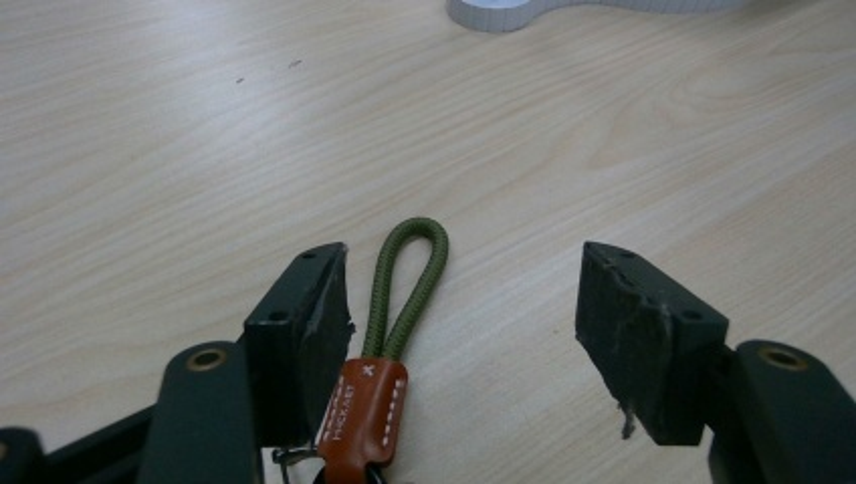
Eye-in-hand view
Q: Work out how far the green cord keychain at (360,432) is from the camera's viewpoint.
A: Estimated at 13.1cm.
